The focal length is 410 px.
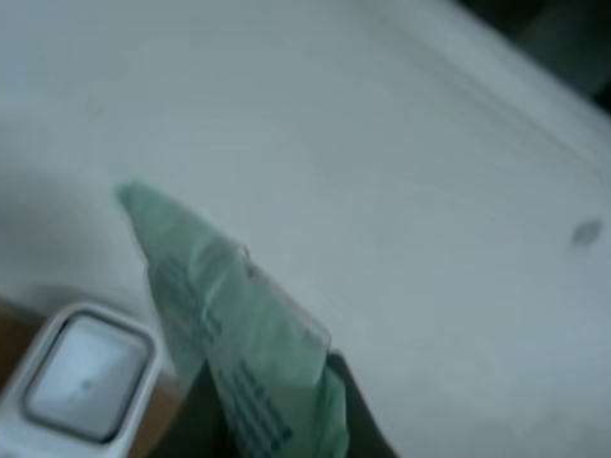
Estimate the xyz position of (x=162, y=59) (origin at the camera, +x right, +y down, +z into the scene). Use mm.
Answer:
(-87, -104, 244)

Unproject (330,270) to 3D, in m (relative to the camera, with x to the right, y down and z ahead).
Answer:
(0.018, 0.032, 0.318)

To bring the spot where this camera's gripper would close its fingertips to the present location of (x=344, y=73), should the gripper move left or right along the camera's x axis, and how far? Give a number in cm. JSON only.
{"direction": "right", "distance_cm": 3.1}

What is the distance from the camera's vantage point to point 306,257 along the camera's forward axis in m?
0.314

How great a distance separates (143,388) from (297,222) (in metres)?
0.173

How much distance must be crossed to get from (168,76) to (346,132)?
0.381 ft

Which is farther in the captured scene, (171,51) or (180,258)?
(171,51)

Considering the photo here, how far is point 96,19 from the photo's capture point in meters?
0.234

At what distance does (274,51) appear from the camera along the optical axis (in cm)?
23.8

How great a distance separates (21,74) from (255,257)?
0.663 ft

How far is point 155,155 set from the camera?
27.7 centimetres

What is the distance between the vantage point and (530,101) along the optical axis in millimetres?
250

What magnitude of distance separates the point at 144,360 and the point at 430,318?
22.9 cm

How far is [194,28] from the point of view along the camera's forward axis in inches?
9.19

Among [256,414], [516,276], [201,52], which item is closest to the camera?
[256,414]

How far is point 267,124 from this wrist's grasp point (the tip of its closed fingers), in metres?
0.196

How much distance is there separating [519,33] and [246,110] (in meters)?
0.171

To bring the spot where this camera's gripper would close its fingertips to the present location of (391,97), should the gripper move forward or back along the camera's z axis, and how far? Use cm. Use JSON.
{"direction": "forward", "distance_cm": 15.5}

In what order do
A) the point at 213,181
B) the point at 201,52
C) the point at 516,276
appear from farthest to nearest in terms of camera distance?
the point at 516,276
the point at 213,181
the point at 201,52

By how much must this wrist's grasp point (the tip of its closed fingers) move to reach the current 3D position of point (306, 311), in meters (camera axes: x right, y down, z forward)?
(0.009, 0.033, 0.246)

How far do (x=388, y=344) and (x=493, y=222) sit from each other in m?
0.134

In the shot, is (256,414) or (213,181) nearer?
(256,414)

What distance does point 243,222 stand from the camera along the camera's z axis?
0.300 metres

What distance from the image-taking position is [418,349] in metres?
0.356

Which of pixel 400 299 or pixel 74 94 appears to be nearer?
pixel 74 94

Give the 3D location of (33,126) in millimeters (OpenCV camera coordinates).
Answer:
(-189, -71, 269)

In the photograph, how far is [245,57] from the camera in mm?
241
